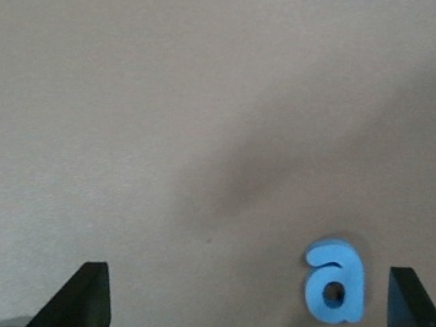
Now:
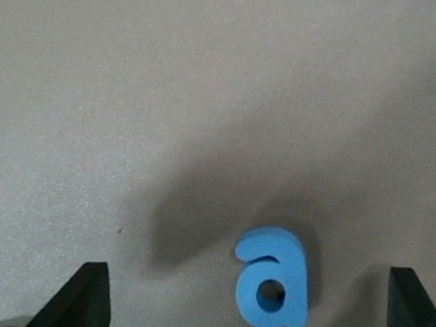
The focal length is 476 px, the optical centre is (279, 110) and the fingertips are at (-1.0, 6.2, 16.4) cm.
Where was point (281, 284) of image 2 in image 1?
[342, 286]
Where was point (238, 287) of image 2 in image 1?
[307, 287]
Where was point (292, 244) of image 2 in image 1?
[351, 252]
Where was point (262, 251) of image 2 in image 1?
[328, 258]
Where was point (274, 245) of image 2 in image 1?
[338, 253]
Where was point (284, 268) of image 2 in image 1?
[345, 272]
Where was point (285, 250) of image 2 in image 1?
[346, 257]
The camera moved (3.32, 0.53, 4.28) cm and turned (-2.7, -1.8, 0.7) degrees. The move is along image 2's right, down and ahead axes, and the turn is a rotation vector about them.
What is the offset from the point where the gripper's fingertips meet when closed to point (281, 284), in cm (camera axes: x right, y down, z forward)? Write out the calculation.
Same point in image 1: (342, 286)
Lens distortion: small
Without the rotation = (342, 286) rotated by (2.7, 1.8, -0.7) degrees = (358, 261)
Parallax in x = 358 − 281 = 77 px
Pixels from centre = 358 − 279 = 79 px
Depth = (focal length × move right − pixels from centre × move ahead) / parallax = (476 × 3.32 − 79 × 4.28) / 77 = (1580.32 − 338.12) / 77 = 1242.2 / 77 = 16.1 cm
Right of the camera = (x − centre x) × depth / focal length = (281 − 279) × 16.1 / 476 = 0.1 cm
Down from the camera = (y − centre y) × depth / focal length = (284 − 110) × 16.1 / 476 = 5.9 cm
From the fingertips = (right, down, depth) − fingertips = (0.1, 5.9, 16.1) − (-1.0, 6.2, 16.4) = (1.1, -0.3, -0.3) cm
Between the fingers? yes
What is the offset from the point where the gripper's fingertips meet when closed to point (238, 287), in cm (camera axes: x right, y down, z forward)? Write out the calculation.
Same point in image 1: (307, 287)
Lens distortion: small
Without the rotation = (307, 287) rotated by (2.7, 1.8, -0.7) degrees = (323, 262)
Parallax in x = 323 − 238 = 85 px
Pixels from centre = 323 − 279 = 44 px
Depth = (focal length × move right − pixels from centre × move ahead) / parallax = (476 × 3.32 − 44 × 4.28) / 85 = (1580.32 − 188.32) / 85 = 1392 / 85 = 16.4 cm
Right of the camera = (x − centre x) × depth / focal length = (238 − 279) × 16.4 / 476 = -1.4 cm
Down from the camera = (y − centre y) × depth / focal length = (287 − 110) × 16.4 / 476 = 6.1 cm
From the fingertips = (right, down, depth) − fingertips = (-1.4, 6.1, 16.4) − (-1.0, 6.2, 16.4) = (-0.4, -0.1, 0.0) cm
Between the fingers? yes
